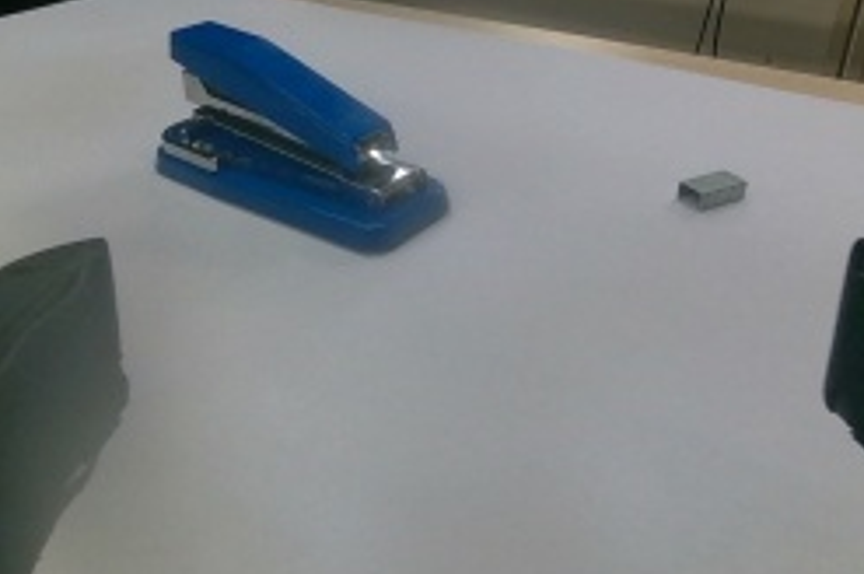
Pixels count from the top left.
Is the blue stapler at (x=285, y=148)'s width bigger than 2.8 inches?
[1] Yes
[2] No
2

